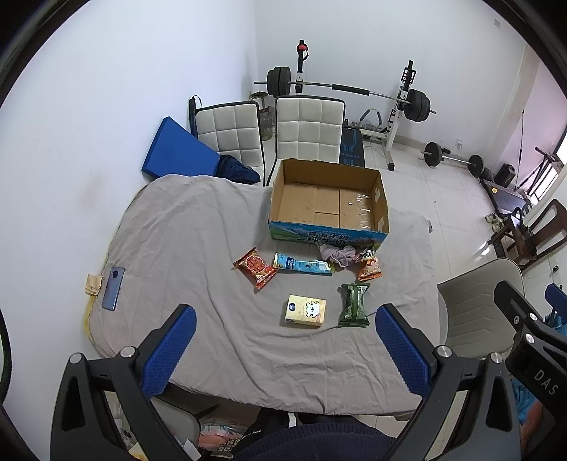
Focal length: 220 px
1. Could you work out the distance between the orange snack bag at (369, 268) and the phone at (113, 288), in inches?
27.3 inches
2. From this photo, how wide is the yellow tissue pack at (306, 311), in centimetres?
8.2 centimetres
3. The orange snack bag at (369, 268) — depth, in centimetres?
49.7 centimetres
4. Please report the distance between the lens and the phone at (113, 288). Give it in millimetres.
470 millimetres
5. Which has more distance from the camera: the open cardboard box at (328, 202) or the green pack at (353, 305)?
the open cardboard box
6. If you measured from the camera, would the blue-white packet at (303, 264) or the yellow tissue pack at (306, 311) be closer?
the yellow tissue pack
